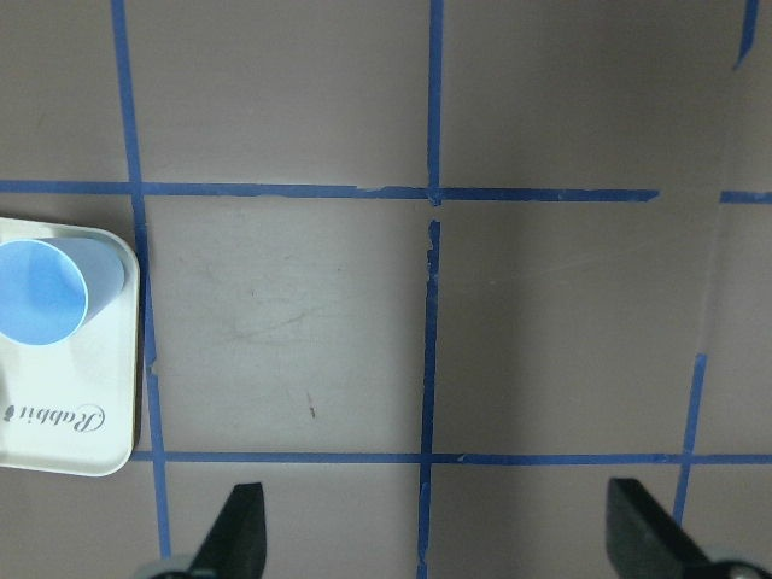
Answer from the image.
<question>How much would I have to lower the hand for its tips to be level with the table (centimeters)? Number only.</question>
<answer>31.8</answer>
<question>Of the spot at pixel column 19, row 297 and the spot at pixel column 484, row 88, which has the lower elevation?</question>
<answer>spot at pixel column 484, row 88</answer>
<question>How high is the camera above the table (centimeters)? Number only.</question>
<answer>46.1</answer>
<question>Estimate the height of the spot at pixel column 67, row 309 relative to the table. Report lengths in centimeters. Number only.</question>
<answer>1.9</answer>
